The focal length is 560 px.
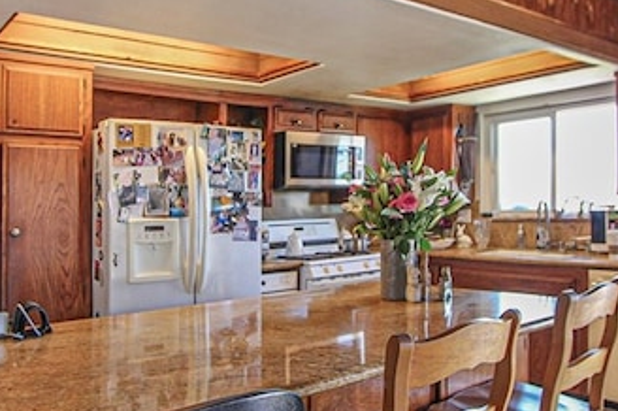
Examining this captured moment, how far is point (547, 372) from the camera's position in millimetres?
1505

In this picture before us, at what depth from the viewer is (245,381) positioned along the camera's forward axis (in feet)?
4.08

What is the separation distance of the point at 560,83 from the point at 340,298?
9.07 feet

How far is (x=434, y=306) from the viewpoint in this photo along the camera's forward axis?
2.11 m

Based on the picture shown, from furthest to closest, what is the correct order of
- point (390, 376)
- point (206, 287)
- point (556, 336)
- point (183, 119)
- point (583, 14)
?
point (183, 119) > point (206, 287) > point (583, 14) > point (556, 336) > point (390, 376)

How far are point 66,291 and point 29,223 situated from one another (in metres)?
0.45

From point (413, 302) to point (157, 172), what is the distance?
1.88m

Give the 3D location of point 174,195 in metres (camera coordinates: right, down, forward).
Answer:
(-0.80, -0.06, 3.43)

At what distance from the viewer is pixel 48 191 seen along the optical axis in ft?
11.0

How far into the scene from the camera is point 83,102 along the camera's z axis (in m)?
3.47

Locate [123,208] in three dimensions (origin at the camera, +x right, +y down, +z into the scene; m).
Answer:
(-1.05, 0.02, 3.27)

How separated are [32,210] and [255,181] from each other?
1.32 m

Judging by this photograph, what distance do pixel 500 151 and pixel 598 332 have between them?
1.98 metres

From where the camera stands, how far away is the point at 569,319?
4.80 feet

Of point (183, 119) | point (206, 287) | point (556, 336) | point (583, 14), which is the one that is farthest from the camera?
point (183, 119)

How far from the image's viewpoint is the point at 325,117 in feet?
15.4

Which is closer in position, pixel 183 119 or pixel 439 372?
pixel 439 372

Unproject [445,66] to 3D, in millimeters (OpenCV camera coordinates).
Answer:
(878, -884, 3555)

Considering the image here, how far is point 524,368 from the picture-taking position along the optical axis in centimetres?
228

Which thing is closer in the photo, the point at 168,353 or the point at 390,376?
the point at 390,376

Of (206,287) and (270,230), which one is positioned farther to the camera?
(270,230)

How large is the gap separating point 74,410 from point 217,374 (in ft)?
1.04

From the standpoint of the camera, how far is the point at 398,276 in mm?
2198
